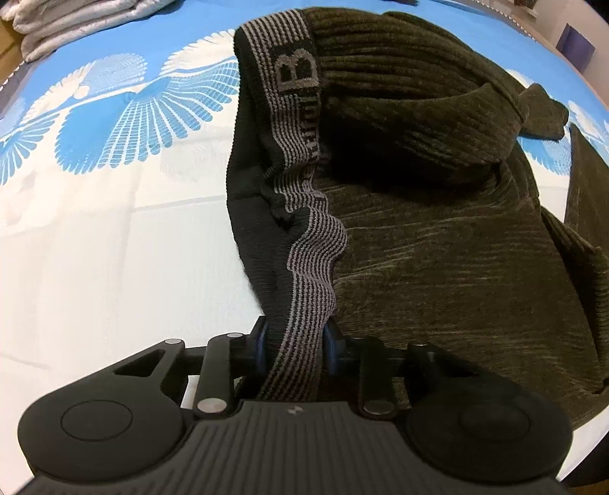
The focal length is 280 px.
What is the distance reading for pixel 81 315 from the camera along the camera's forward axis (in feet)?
0.603

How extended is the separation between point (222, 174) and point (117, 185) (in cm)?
11.2

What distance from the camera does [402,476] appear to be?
0.038 m

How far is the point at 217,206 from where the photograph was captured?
0.232 metres

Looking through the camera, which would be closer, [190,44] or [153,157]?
[153,157]

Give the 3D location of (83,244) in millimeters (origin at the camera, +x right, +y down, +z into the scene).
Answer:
(-199, -10, 209)

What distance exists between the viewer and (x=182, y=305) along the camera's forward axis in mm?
196

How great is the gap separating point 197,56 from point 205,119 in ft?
0.581

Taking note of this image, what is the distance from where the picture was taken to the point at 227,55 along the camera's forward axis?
33.9 cm

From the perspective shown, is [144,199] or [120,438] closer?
[120,438]

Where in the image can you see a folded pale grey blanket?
[65, 26]

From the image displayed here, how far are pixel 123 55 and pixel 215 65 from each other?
237 mm

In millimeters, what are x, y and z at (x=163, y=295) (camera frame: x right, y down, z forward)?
(-102, 31, 197)

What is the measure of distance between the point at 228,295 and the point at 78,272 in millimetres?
147

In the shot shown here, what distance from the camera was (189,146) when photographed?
0.258 m

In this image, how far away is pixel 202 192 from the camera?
23.7 cm

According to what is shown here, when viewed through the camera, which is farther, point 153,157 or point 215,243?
point 153,157

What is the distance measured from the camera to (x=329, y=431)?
52mm
